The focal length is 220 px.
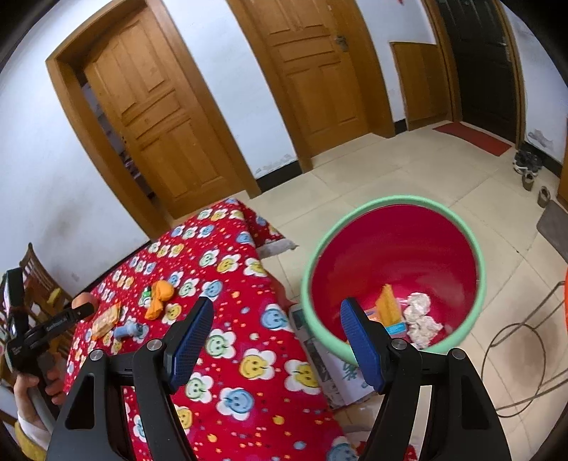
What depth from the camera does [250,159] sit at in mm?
1464

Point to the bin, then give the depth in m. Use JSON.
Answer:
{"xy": [354, 216], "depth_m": 0.321}

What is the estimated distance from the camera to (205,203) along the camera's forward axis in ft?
6.029

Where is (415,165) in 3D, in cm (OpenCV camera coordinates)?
(93.2, -52.9, 122.7)

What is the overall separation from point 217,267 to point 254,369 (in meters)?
0.171

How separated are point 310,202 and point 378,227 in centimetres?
103.3

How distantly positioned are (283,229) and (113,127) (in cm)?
166.9

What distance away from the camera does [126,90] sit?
1.072 metres

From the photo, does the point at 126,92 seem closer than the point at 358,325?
No

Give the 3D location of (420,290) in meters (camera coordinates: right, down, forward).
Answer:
(0.289, 0.098, 0.373)

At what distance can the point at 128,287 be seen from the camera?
382mm

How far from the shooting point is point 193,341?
0.268 feet

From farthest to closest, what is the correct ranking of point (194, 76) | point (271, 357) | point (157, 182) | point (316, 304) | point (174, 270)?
point (157, 182)
point (194, 76)
point (174, 270)
point (316, 304)
point (271, 357)

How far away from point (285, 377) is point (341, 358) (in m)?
0.058

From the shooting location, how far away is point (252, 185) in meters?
1.586

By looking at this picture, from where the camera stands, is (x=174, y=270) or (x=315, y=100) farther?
(x=315, y=100)

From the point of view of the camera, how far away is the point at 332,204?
4.098 ft

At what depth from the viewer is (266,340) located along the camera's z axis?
0.674ft
